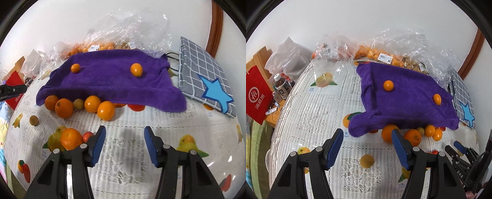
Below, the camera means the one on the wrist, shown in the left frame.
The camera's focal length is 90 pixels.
Camera distance of the purple towel at (113, 82) in inches? Approximately 9.0 inches.
What depth does the camera see the orange at (71, 139) at in inches? It's 4.8 inches away.
How far is the surface at (136, 60) from me, looking through this camera in inches? Close to 11.6 inches.
What depth would a depth sensor at the camera report for the surface at (176, 137) in inches? 5.7 inches.
Does the camera see the surface at (58, 64) from a shorter distance than the surface at (157, 174)? (Y/N) N
